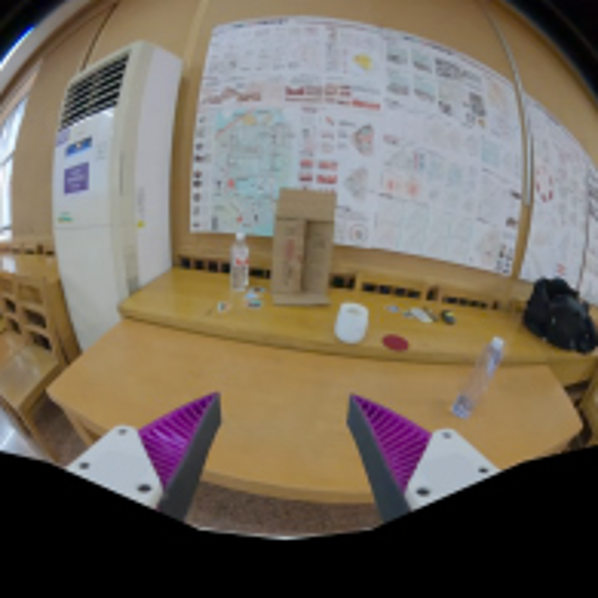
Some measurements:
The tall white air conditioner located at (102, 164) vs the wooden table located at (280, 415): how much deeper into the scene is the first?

around 9.3 centimeters

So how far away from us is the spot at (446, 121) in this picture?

around 86.3 centimeters

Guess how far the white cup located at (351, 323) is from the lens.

around 73.7 centimeters

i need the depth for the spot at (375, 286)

around 121.7 centimeters

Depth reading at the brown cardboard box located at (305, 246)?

around 101.4 centimeters

